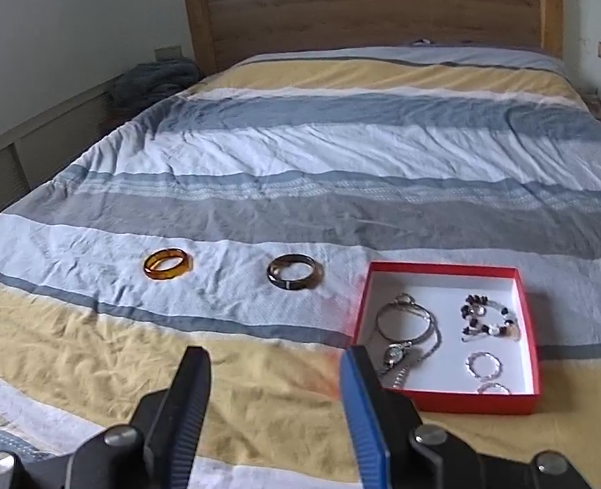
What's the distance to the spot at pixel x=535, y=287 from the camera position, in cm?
51.0 cm
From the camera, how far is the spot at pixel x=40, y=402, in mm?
422 mm
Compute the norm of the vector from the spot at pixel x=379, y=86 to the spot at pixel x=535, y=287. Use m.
1.130 m
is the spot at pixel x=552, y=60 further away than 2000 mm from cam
Nope
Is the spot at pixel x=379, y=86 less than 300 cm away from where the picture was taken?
Yep
